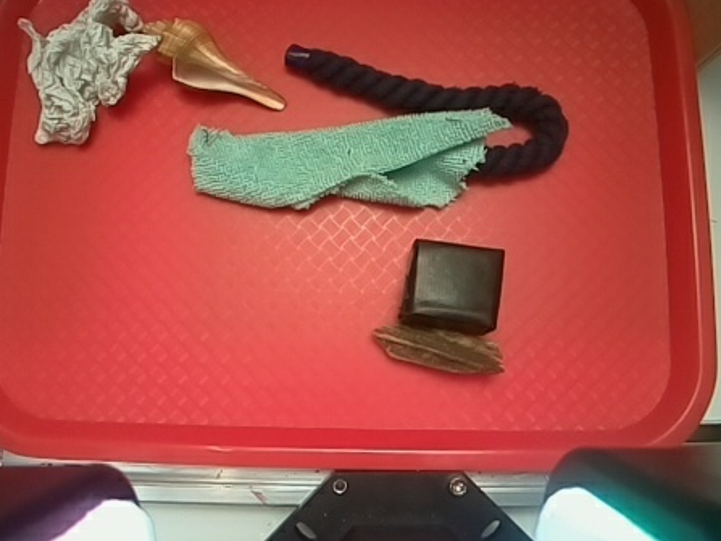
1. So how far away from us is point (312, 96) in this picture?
0.325 meters
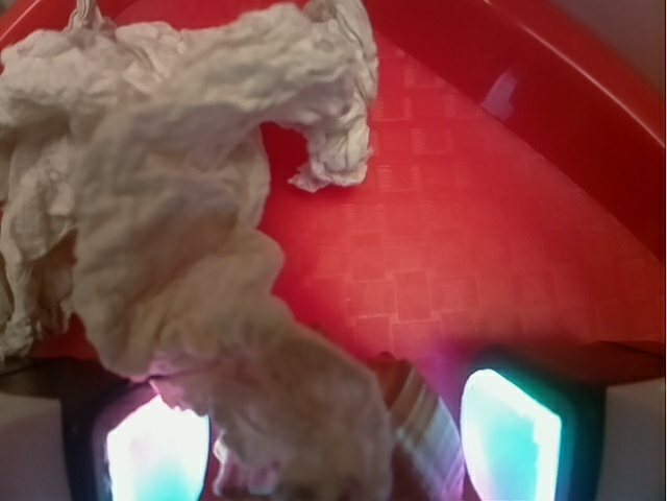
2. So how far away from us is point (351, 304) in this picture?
0.092 meters
